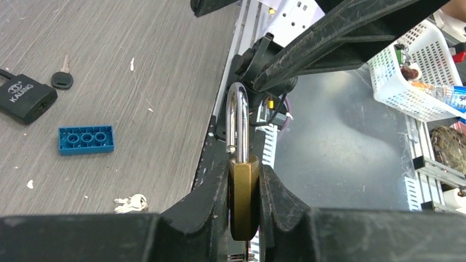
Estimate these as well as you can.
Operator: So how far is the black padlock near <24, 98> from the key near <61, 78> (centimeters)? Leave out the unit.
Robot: 6.5
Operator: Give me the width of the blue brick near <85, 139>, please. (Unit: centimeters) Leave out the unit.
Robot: 3.7
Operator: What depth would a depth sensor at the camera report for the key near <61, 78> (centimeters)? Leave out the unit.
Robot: 41.1
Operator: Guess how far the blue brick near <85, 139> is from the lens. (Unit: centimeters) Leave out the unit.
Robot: 38.3
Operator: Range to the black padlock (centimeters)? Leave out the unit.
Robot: 35.7
